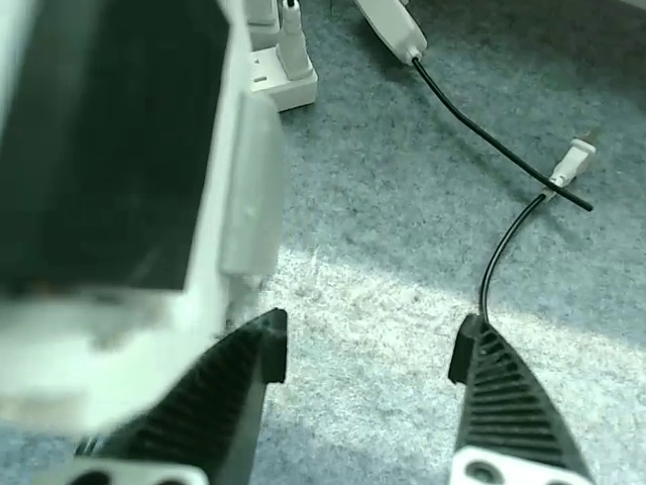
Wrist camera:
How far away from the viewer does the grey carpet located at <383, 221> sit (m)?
0.260 metres.

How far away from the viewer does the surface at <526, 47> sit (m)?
0.334 metres.

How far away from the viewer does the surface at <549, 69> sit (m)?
0.325 metres.

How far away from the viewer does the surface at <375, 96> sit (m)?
0.304 metres.

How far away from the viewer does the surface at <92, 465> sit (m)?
0.074 metres.

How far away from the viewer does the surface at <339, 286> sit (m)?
0.240 metres.

